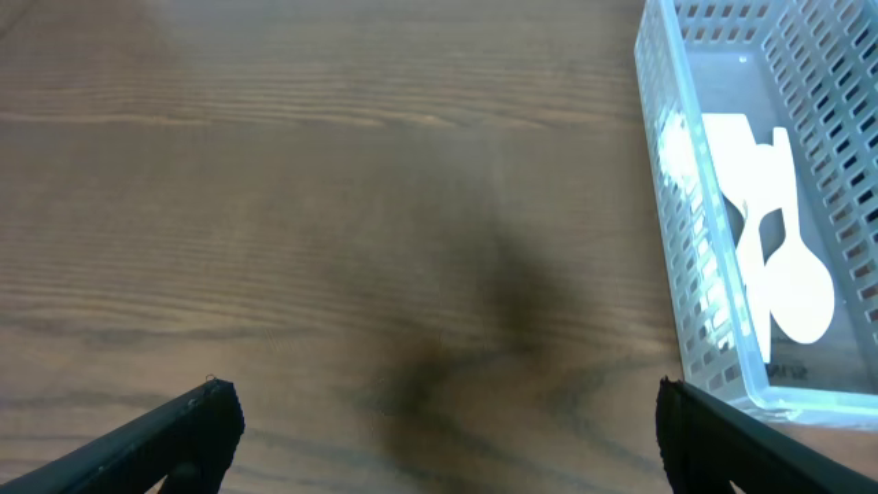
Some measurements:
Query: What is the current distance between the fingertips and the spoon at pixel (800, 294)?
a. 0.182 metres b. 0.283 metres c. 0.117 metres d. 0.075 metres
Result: b
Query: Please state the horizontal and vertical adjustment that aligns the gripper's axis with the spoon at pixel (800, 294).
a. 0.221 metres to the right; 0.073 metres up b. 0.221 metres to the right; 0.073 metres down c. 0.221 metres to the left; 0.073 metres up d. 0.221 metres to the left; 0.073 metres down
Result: b
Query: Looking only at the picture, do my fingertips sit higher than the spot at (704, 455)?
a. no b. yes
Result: b
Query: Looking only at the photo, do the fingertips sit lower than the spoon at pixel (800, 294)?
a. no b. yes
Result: b
